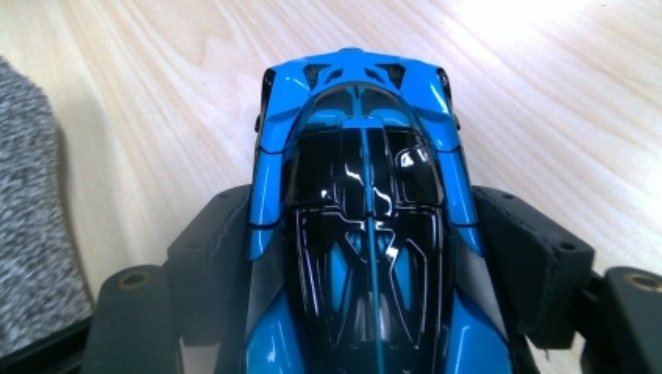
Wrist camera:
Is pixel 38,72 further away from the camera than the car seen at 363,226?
Yep.

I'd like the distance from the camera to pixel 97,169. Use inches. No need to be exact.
6 inches.

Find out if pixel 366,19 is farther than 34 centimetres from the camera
Nope.

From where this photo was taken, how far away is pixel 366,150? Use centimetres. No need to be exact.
8 centimetres.

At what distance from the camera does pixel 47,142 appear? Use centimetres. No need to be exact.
12 centimetres.

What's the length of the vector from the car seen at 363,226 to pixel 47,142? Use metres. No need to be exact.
0.12 metres.

